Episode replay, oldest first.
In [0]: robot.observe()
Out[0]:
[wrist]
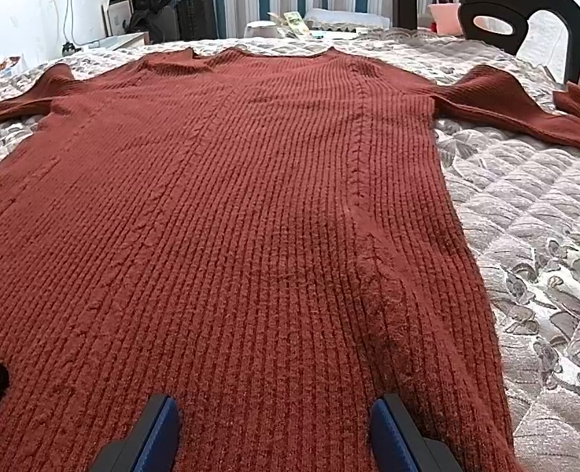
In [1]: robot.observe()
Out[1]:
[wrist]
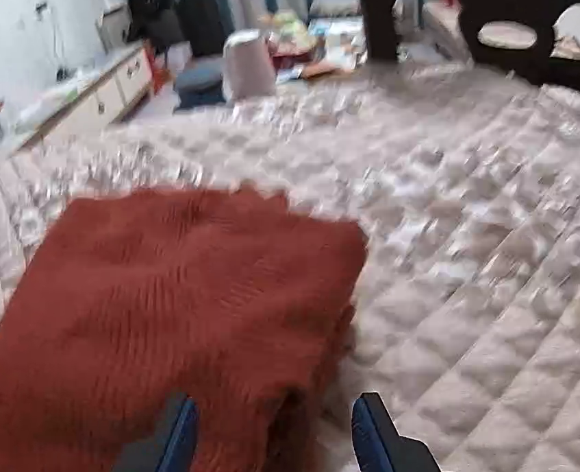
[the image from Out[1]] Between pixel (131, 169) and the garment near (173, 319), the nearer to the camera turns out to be the garment near (173, 319).
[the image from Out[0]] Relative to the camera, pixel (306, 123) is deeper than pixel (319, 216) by 10.1 cm.
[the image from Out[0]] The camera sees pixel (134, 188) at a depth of 21.3 cm.
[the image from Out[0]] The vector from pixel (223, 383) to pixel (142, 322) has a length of 3.9 cm.
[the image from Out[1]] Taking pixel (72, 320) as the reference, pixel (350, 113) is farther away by 24.9 cm.
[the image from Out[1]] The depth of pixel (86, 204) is 28.0 cm.
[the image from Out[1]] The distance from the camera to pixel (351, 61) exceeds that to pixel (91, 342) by 126.9 cm.
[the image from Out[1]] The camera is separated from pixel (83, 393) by 14.5 cm.
